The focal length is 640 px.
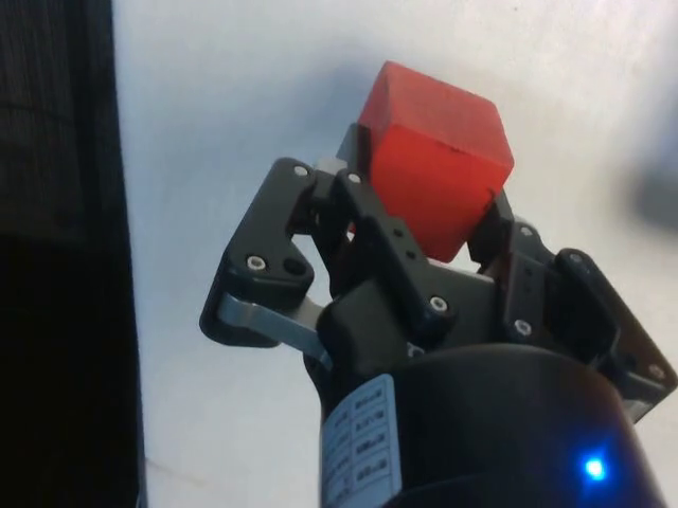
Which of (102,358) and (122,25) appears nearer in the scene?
(122,25)

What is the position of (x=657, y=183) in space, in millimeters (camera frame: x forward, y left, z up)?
(332, -162, 42)

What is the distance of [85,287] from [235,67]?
1.18 meters

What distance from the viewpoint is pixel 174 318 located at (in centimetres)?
41.6

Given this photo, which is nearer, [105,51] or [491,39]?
[491,39]

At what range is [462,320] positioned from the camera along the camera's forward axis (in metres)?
0.14

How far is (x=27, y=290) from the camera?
4.490 feet

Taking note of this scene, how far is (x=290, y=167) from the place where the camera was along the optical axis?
190mm

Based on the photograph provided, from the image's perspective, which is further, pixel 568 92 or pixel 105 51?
pixel 105 51

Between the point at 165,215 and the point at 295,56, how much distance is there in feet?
0.40

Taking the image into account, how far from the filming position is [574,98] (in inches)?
12.02

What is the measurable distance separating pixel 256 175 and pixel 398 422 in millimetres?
249

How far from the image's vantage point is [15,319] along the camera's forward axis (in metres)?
1.31

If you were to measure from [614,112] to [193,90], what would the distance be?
0.663 feet

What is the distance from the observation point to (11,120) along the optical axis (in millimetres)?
1241

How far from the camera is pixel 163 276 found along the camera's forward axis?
15.49 inches

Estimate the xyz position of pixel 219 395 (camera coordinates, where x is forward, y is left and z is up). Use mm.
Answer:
(466, 87, -94)
